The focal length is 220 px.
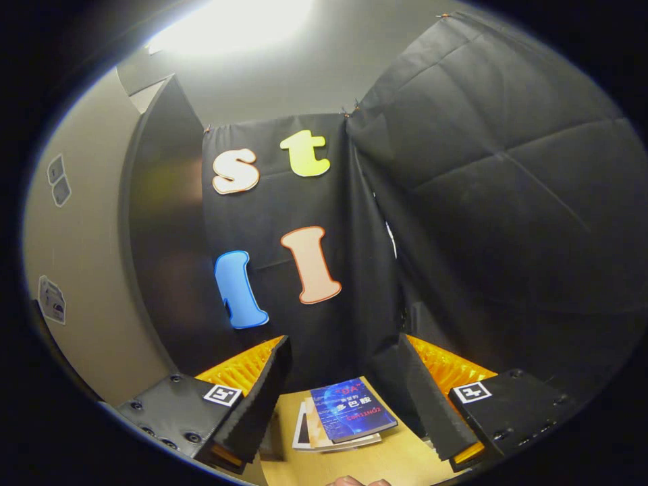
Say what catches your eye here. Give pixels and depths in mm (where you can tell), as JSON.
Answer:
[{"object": "blue book", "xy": [353, 408], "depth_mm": 400}, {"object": "wooden bench", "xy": [383, 466]}]

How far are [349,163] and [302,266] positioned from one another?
21.38 inches

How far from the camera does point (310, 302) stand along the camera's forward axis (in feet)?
2.500

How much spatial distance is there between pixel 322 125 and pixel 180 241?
0.874m

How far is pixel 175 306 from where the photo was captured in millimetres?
273

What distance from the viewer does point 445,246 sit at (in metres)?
0.507

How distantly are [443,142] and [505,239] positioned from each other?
0.298 m

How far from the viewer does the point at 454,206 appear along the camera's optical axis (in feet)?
1.436

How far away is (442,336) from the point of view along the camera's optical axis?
59.0 centimetres

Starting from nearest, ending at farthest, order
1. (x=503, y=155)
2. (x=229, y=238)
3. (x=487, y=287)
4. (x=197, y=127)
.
(x=503, y=155) → (x=487, y=287) → (x=197, y=127) → (x=229, y=238)

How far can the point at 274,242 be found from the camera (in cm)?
76.8

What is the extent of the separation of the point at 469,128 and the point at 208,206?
33.65 inches

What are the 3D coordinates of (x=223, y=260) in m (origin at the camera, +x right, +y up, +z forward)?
(-0.345, -0.067, 0.677)

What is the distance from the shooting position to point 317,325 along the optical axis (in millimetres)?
761

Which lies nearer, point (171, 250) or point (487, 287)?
point (171, 250)

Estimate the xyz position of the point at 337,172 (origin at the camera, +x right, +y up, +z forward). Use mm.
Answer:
(55, 342, 877)

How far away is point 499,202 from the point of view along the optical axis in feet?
1.027

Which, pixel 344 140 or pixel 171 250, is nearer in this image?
pixel 171 250
